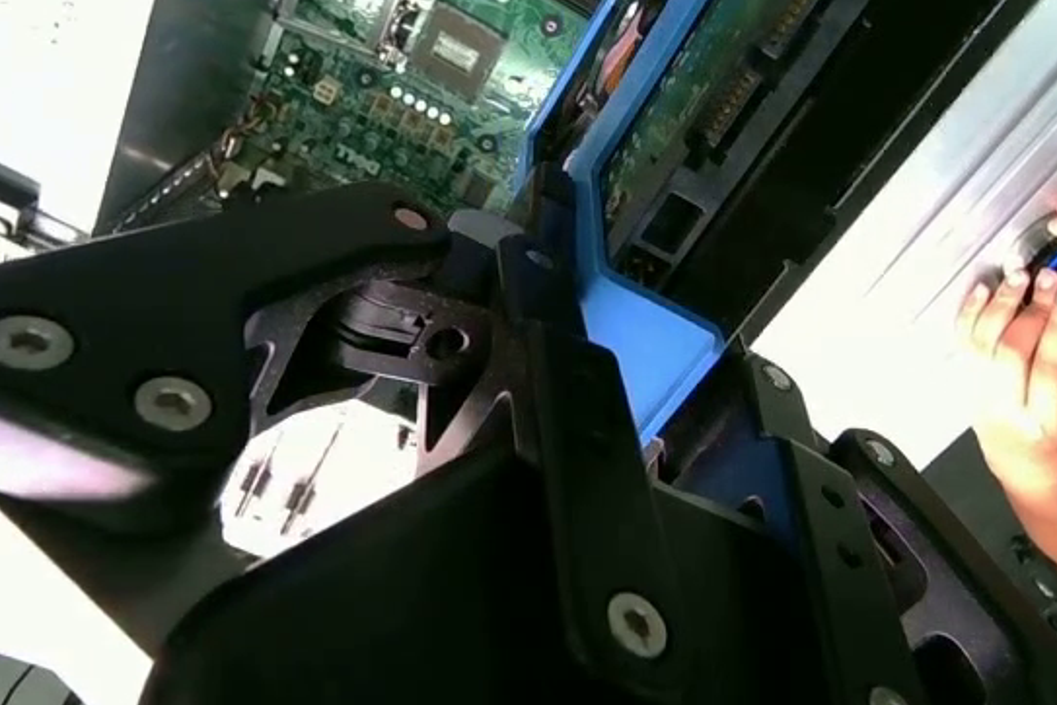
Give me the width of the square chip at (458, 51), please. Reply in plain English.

Around 4.2 cm, I'd say.

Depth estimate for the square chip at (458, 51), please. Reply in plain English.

Somewhere near 41.2 cm.

